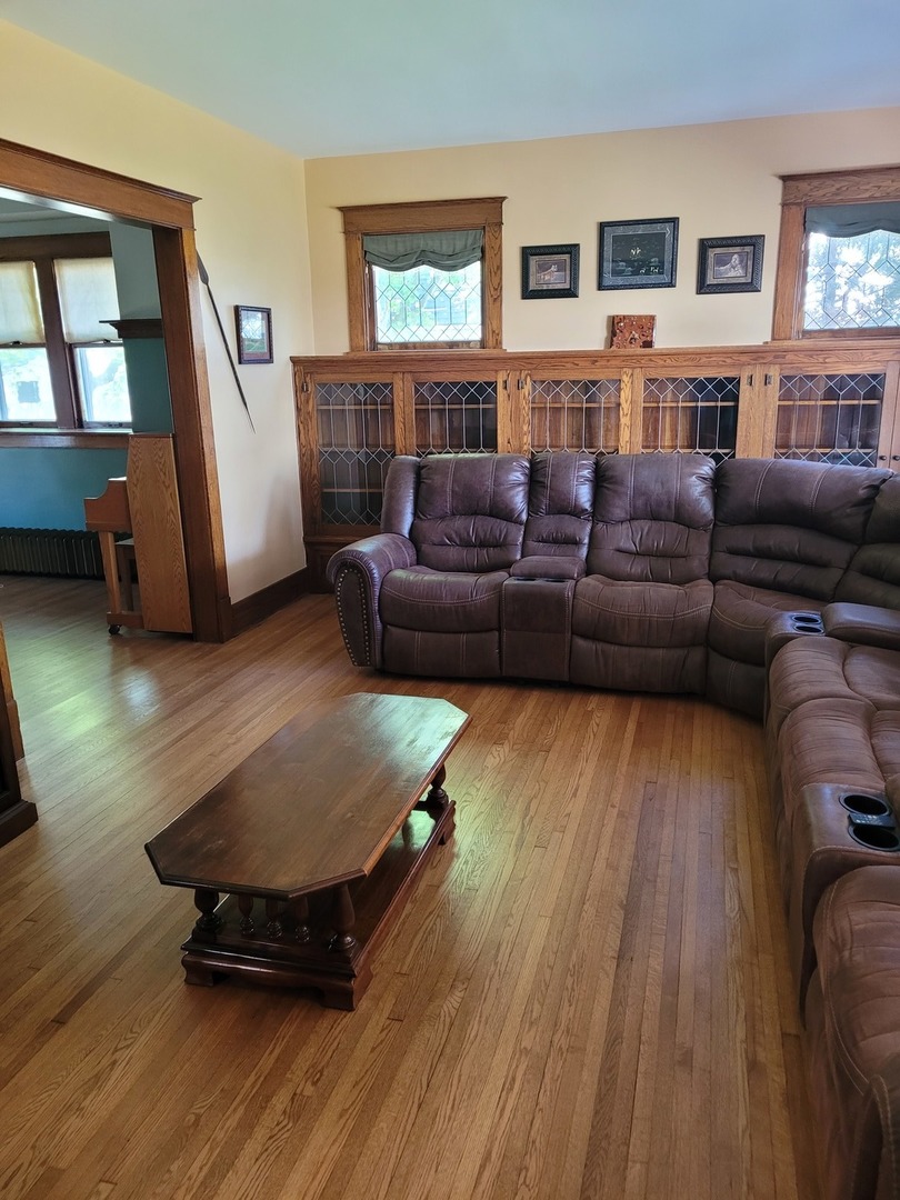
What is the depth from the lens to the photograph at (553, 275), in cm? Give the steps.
Edge pixels: (521, 272), (579, 272)
Real size across the view ~ 34.7 cm
Apparent size = 579 - 521 = 58 px
Focal length ~ 900 px
Distance = focal length * real size / apparent size = 900 * 34.7 / 58 = 538.4 cm
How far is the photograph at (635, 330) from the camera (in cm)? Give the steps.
Edge pixels: (608, 332), (655, 332)
Real size across the view ~ 27.5 cm
Apparent size = 655 - 608 = 47 px
Distance = focal length * real size / apparent size = 900 * 27.5 / 47 = 526.6 cm
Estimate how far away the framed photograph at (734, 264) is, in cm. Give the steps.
Edge pixels: (697, 264), (763, 264)
Real size across the view ~ 37.4 cm
Apparent size = 763 - 697 = 66 px
Distance = focal length * real size / apparent size = 900 * 37.4 / 66 = 510.0 cm
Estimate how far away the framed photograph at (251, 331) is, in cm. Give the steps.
Edge pixels: (252, 306), (254, 364)
Real size across the view ~ 33.5 cm
Apparent size = sqrt((254 - 252)**2 + (364 - 306)**2) = 58 px
Distance = focal length * real size / apparent size = 900 * 33.5 / 58 = 519.8 cm
